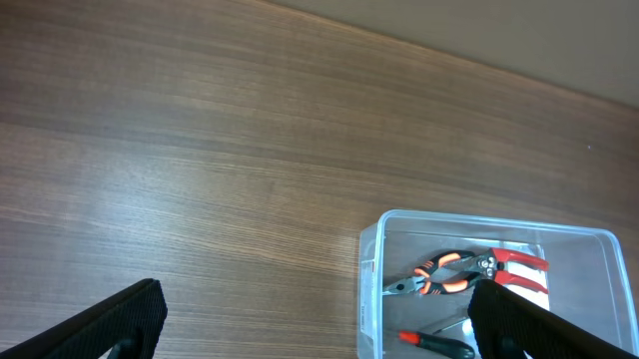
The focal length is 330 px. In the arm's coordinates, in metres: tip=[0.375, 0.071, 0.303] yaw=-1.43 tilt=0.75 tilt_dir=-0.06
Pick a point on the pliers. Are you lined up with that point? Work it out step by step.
Pliers: at (484, 265)
Spot straight below the gripper: (271, 276)
Error right in the image ≈ 0.284 m
Error up in the image ≈ 0.014 m
Image right, in the arm's axes = (cos(yaw), sin(yaw)) = (cos(-1.43), sin(-1.43)) = (0.140, -0.990)
Image up, in the arm's axes = (-sin(yaw), cos(yaw)) = (0.990, 0.140)
Move = error right × image right + error up × image up = 0.284 × (0.140, -0.990) + 0.014 × (0.990, 0.140) = (0.054, -0.279) m
Target = tip + move = (0.375, 0.071) + (0.054, -0.279) = (0.429, -0.208) m
Distance to move = √(0.054² + (-0.279)²) = 0.284 m
Lined up (within 0.02 m)? 0.284 ≥ 0.02, so no
